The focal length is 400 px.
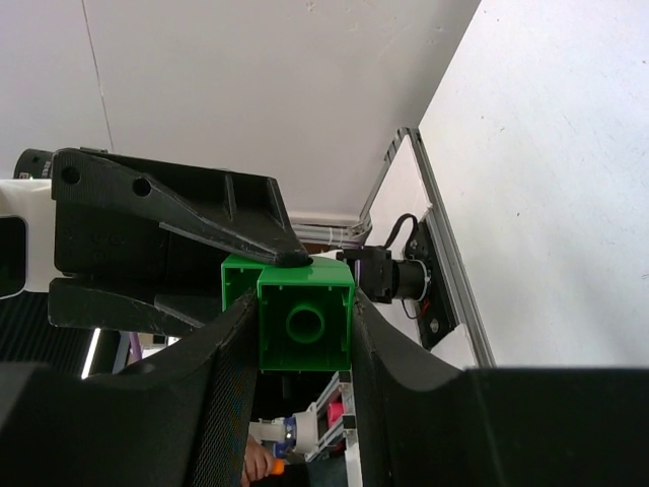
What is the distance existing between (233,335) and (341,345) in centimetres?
4.7

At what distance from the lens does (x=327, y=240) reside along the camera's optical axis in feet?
3.166

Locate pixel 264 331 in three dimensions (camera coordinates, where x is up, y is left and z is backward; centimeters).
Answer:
(-2.7, 2.0, -13.2)

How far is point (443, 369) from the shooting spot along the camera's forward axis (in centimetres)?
7.5

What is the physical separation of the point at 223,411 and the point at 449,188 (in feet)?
1.876

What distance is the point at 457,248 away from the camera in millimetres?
568

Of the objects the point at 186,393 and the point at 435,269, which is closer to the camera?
the point at 186,393

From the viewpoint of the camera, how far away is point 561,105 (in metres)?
0.398

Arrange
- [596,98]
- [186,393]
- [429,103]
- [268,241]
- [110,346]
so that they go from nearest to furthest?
[186,393], [268,241], [596,98], [429,103], [110,346]

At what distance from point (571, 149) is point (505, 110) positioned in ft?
0.421

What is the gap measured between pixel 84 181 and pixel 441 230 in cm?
52.7

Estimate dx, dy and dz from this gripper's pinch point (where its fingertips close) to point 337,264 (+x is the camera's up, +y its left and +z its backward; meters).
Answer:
(0.011, -0.011, -0.003)

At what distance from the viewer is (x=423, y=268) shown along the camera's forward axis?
0.613 metres

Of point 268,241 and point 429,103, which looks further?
point 429,103

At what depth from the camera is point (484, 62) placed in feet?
1.759

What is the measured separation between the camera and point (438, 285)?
58.9cm

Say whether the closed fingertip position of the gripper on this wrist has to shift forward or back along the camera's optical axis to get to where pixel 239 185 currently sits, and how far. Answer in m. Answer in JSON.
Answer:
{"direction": "forward", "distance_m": 0.055}

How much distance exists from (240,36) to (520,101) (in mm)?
430

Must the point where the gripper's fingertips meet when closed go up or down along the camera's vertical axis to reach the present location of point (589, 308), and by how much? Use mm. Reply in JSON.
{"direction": "down", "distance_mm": 36}

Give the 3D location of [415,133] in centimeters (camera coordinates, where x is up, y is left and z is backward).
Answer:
(22.4, -17.5, -76.5)

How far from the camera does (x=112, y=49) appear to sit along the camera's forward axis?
0.621 meters

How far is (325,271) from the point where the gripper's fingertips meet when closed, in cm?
1.4

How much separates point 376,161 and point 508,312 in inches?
19.74

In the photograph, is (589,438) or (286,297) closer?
(589,438)

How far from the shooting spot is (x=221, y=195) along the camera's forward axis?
202 millimetres

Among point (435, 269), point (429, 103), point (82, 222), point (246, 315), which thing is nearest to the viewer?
point (246, 315)

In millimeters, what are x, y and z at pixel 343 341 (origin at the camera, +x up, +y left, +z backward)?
(-30, -6, -132)
